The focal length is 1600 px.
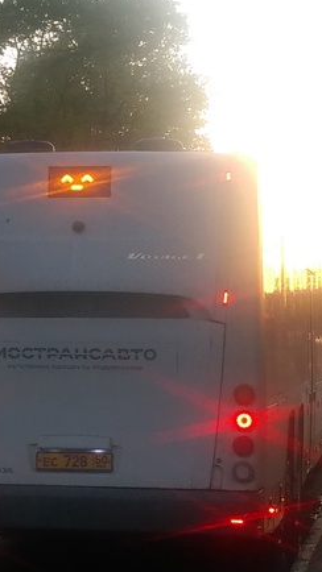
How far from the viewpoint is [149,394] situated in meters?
10.1

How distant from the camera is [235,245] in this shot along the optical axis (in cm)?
1016

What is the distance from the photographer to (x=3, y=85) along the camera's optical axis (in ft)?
150

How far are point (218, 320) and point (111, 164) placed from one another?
125 cm

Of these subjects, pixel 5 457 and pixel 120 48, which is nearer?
pixel 5 457

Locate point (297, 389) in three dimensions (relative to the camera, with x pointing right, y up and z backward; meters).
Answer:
(1.12, -0.86, -13.22)

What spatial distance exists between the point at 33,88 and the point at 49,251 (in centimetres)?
3496

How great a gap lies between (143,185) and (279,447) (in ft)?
7.49

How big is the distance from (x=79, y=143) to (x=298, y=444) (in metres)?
32.3

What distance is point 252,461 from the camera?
10017mm

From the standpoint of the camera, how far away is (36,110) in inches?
1754

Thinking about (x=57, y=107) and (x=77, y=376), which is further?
(x=57, y=107)

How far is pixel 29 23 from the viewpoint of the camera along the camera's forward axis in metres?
44.6

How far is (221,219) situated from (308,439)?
17.5ft

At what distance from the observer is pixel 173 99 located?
46036mm

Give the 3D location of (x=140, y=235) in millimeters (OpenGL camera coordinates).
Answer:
(-131, 325, -10227)

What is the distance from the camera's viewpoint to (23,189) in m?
10.5

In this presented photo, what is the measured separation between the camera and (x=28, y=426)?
33.7ft

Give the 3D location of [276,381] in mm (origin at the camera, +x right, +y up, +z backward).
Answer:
(792, -658, -11006)

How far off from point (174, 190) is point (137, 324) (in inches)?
35.3

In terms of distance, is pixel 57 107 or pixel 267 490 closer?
pixel 267 490
